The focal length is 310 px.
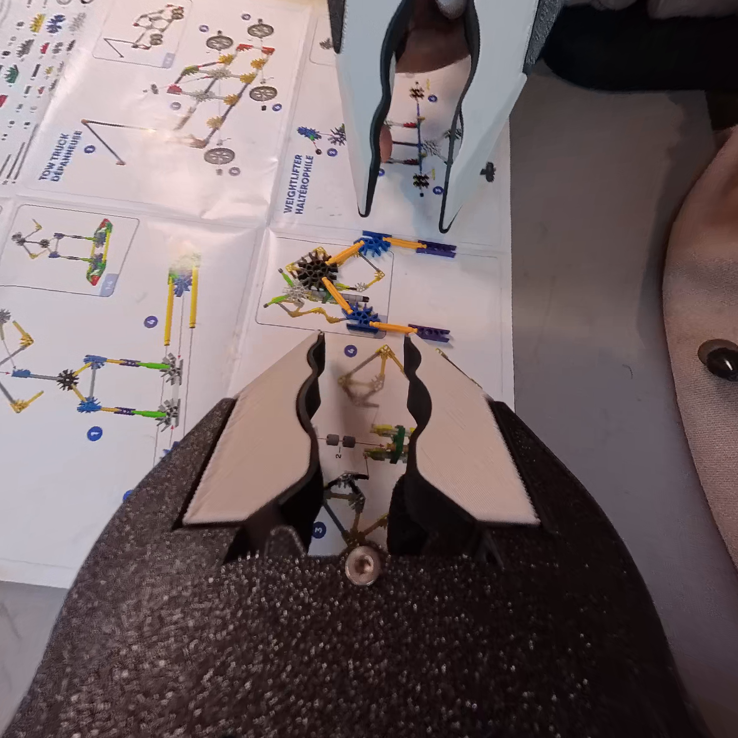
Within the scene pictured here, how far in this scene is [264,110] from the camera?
0.20 meters

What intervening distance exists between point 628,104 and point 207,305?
311mm

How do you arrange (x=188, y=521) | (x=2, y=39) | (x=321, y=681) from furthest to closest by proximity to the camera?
(x=2, y=39)
(x=188, y=521)
(x=321, y=681)

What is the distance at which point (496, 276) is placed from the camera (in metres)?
0.18

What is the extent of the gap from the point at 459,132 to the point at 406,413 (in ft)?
0.62

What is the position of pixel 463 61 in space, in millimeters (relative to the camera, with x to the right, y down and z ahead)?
(68, -221, 223)

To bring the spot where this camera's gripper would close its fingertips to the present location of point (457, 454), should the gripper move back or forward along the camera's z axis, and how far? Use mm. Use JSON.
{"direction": "back", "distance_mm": 75}

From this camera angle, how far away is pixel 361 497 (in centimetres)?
14.5

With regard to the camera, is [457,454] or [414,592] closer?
[414,592]

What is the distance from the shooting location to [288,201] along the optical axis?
187mm

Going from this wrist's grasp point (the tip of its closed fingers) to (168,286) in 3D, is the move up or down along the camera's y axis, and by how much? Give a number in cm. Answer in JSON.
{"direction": "up", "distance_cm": 3.0}

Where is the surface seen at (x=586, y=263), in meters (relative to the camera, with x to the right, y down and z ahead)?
(0.128, -0.062, 0.182)

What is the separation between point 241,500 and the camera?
66 millimetres

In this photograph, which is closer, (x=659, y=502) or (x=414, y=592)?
(x=414, y=592)

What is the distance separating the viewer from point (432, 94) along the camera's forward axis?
0.701 feet

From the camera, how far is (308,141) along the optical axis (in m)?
0.20

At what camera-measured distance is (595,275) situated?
0.591 feet

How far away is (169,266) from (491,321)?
181mm

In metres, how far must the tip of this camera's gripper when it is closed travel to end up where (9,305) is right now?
0.19

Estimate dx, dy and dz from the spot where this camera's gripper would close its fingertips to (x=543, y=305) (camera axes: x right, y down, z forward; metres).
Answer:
(0.098, -0.021, 0.022)

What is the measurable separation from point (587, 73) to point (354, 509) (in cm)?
32.0

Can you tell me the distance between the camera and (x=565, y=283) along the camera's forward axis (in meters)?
0.18

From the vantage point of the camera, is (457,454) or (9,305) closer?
(457,454)

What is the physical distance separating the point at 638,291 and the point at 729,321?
0.04m

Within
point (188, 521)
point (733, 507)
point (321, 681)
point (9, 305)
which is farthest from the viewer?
point (9, 305)

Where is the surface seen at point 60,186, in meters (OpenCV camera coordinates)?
(-0.182, -0.108, 0.182)

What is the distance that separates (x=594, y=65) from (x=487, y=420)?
11.03 inches
